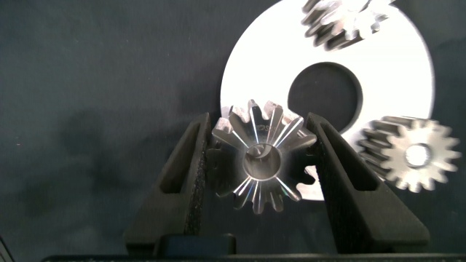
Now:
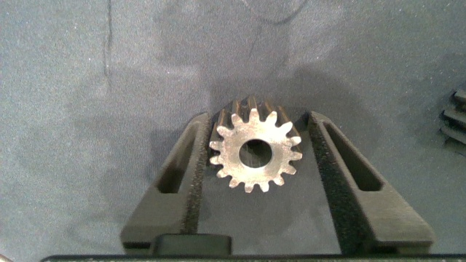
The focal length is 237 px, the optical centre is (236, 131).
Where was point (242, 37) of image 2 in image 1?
out of view
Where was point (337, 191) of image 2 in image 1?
on the gripper
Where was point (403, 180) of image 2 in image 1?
out of view
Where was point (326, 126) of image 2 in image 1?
on the gripper
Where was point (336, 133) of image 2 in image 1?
on the gripper
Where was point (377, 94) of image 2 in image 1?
out of view
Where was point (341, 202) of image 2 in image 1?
on the gripper
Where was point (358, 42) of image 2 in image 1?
out of view
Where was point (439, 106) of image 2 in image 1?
out of view
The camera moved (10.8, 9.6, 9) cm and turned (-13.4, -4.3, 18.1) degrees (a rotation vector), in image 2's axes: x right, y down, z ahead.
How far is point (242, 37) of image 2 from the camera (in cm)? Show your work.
In image 1: out of view, so can't triangulate
Depth ≈ 11.0 cm
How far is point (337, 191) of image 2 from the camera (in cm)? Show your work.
In image 1: it moves with the camera, so can't triangulate
Depth ≈ 8.6 cm
